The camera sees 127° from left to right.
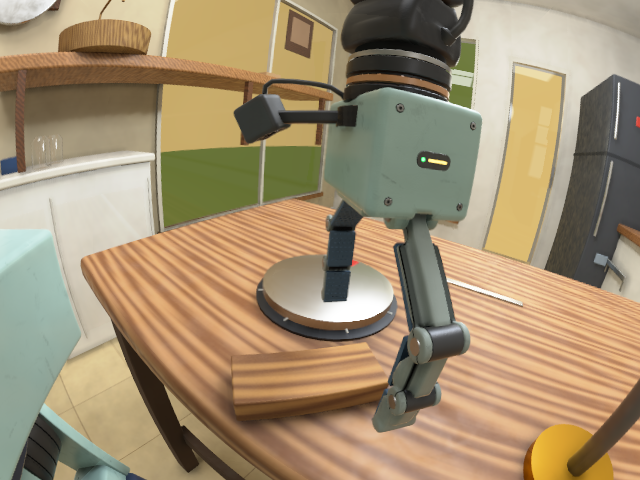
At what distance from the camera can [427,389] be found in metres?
0.123

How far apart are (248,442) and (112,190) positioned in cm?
133.7

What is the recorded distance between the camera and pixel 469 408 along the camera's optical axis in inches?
9.13

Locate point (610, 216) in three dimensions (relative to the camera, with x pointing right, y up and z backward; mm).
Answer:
(1955, 158, -1240)

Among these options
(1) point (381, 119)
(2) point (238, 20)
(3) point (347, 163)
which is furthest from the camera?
(2) point (238, 20)

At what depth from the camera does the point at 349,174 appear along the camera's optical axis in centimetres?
15.1

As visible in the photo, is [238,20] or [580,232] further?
[238,20]

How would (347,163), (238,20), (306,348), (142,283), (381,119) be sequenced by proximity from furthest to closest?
(238,20) > (142,283) > (306,348) > (347,163) > (381,119)

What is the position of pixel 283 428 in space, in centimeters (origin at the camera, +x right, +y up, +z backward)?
(-3.1, -16.1, -21.0)

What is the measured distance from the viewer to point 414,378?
0.123m

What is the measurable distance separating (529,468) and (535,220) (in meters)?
3.352

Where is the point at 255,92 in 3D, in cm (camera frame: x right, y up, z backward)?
(-51.7, 118.2, -207.4)

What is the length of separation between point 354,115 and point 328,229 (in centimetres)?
13.5

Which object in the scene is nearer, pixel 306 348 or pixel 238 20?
pixel 306 348

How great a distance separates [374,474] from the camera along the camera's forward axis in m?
0.172

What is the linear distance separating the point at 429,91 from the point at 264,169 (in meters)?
2.597

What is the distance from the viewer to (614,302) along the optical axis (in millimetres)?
428

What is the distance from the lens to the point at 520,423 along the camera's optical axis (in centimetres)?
20.3

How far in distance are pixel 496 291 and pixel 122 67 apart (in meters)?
1.558

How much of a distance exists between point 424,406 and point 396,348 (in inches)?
8.07

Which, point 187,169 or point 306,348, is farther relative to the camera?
point 187,169

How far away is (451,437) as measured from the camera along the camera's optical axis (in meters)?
0.201

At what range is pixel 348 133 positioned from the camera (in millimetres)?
152
